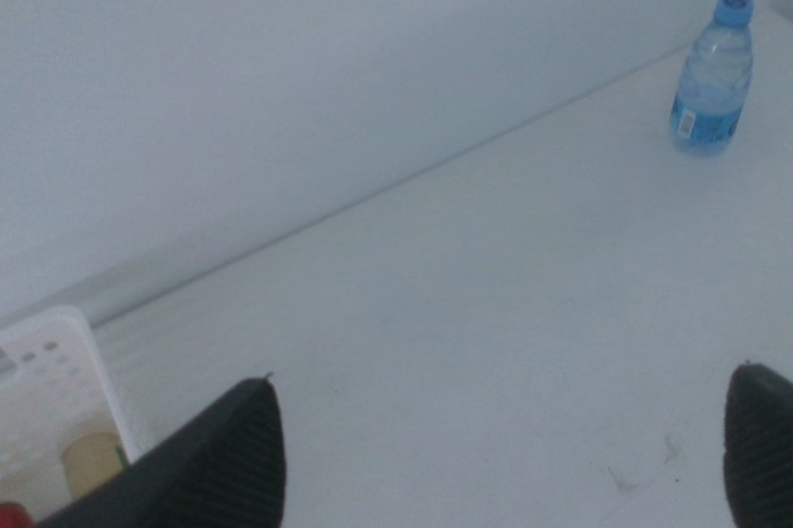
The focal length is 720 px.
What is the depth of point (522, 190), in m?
0.732
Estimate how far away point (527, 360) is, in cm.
61.4
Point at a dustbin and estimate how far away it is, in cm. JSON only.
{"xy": [53, 392], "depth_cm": 52.8}
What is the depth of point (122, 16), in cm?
48.2
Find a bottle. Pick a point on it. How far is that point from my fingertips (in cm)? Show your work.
Where the fingertips would meet: at (509, 417), depth ≈ 11.9 cm
Bottle: at (711, 74), depth ≈ 67.4 cm
Forward = object depth - fingertip depth = 67.4 - 11.9 = 55.5 cm
Right of the fingertips ≈ 20.5 cm
Down from the fingertips ≈ -18.4 cm
Total distance = √(forward² + right² + down²) = √(55.5² + 20.5² + (-18.4)²) = 62.0 cm
